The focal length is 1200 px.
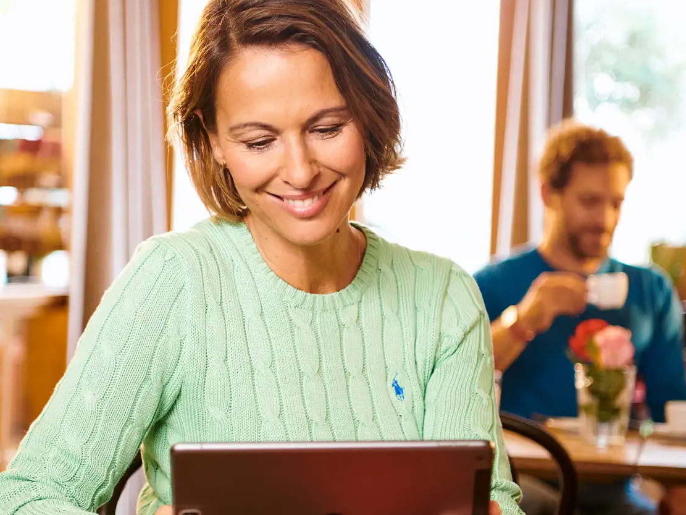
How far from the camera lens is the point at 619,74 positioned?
586cm

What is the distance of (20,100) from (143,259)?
5357 mm

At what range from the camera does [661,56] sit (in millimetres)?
5809

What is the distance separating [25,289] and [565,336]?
3.36 m

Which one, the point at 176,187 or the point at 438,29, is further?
the point at 438,29

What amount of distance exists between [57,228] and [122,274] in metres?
5.19

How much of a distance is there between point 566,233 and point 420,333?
146 centimetres

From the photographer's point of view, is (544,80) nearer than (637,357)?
No

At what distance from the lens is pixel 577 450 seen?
222cm

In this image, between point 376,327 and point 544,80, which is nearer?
point 376,327

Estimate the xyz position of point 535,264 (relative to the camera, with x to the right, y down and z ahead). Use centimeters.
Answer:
(45, 2, 284)

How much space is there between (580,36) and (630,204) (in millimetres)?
1149

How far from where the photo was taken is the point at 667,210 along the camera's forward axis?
563 centimetres

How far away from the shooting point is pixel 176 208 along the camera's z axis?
229cm

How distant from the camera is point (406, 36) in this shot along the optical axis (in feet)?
9.08

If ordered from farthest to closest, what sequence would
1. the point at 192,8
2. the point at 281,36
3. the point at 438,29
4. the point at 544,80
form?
the point at 544,80, the point at 438,29, the point at 192,8, the point at 281,36

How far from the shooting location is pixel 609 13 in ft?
19.1

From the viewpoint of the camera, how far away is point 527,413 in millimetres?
2712

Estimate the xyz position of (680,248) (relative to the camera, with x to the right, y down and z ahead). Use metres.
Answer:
(1.32, -0.04, 4.77)

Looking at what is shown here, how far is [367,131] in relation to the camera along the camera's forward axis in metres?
1.38

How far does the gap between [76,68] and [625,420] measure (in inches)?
53.7

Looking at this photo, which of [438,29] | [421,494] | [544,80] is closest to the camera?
[421,494]

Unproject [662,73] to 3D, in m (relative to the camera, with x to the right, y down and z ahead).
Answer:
(1.53, -0.88, 5.81)
